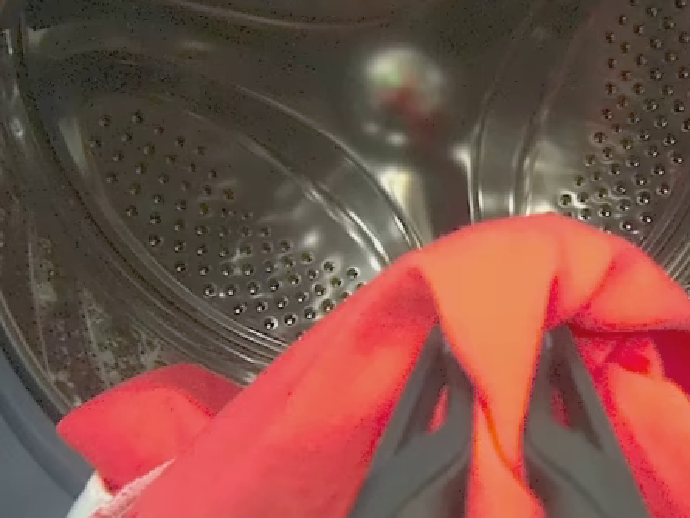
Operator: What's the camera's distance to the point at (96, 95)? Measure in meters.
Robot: 0.500 m
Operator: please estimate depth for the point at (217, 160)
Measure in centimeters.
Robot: 52.4 cm
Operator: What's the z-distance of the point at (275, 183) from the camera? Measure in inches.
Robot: 21.0 in
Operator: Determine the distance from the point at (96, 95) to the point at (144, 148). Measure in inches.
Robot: 1.7 in
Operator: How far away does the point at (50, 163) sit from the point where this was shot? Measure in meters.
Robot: 0.492 m
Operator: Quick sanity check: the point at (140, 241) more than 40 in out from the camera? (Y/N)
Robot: N
